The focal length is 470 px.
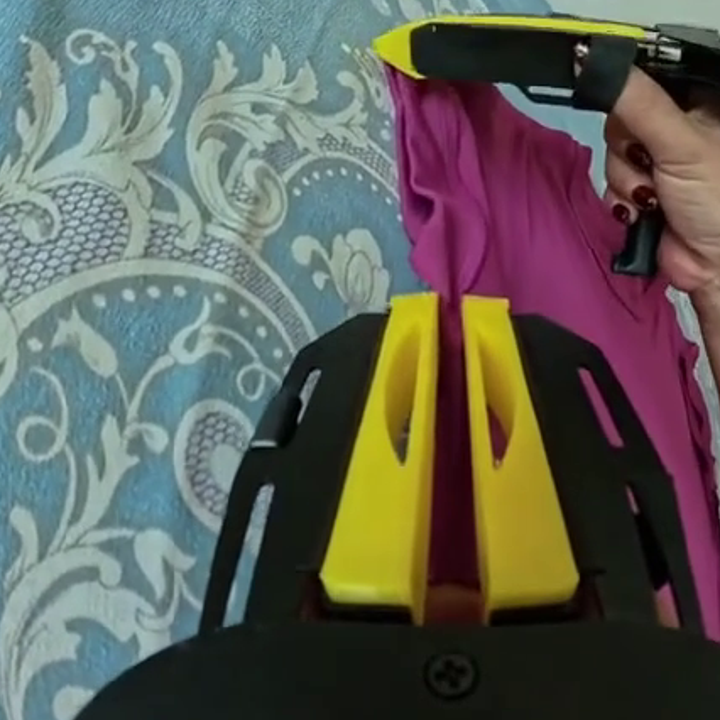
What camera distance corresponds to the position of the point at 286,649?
55 millimetres

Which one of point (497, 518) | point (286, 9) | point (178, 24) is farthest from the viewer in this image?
point (286, 9)

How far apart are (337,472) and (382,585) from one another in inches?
0.87

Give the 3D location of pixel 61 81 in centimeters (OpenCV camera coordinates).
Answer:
(-10.2, -8.6, 12.5)

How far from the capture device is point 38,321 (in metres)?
0.11

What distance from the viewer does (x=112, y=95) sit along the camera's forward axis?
13.7 cm

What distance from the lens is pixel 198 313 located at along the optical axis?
0.482 feet

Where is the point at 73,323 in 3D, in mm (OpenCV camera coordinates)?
(-79, -8, 120)

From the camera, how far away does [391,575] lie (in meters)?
0.07

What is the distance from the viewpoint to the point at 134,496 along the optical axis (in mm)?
121

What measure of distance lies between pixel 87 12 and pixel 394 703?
21.1 centimetres

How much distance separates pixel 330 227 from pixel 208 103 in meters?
0.07

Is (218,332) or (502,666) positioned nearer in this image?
(502,666)

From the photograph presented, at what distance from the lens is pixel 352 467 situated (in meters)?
0.08

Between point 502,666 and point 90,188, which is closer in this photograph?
point 502,666

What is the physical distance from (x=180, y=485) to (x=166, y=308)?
52mm

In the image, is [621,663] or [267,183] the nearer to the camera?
[621,663]

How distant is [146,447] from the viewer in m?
0.13

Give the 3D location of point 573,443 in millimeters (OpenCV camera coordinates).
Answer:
(38, 16, 79)

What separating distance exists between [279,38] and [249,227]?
10.8 cm

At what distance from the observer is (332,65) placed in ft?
0.71

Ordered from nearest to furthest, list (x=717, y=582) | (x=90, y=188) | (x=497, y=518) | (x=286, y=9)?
(x=497, y=518), (x=90, y=188), (x=286, y=9), (x=717, y=582)

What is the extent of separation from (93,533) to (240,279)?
91mm
